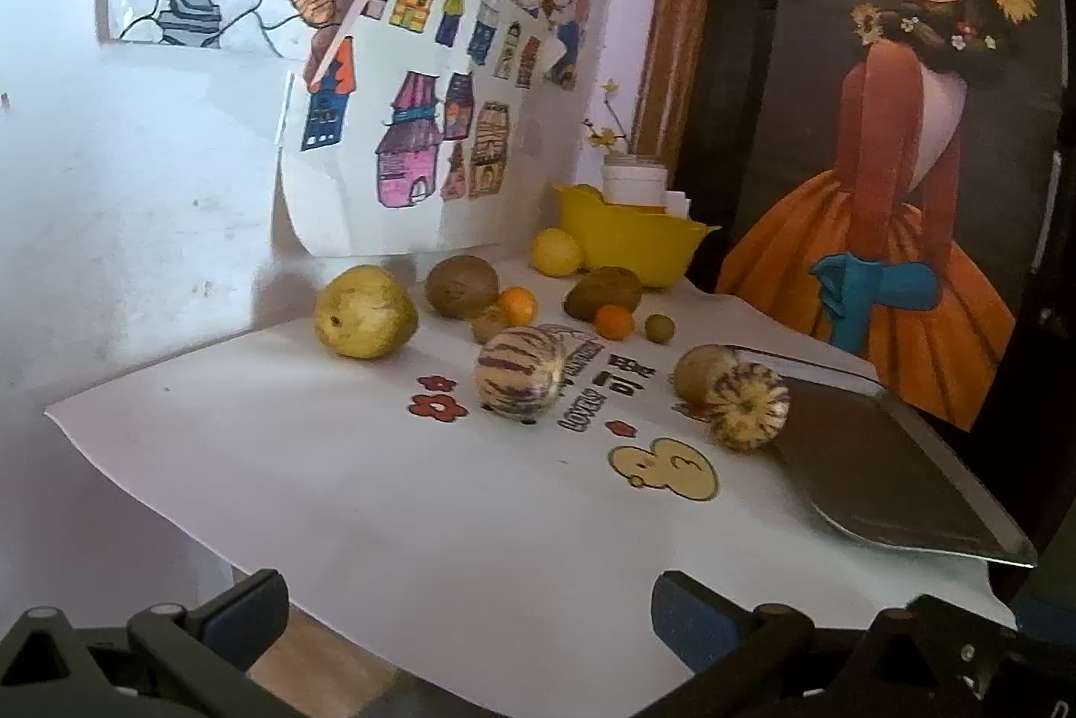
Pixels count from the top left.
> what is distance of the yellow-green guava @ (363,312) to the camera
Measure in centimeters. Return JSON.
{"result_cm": 31.0}
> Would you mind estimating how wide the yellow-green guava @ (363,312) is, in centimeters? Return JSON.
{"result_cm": 5.5}
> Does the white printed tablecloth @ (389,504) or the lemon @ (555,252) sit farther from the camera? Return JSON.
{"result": "lemon"}
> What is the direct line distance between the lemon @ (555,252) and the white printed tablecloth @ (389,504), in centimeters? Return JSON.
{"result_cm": 48.2}
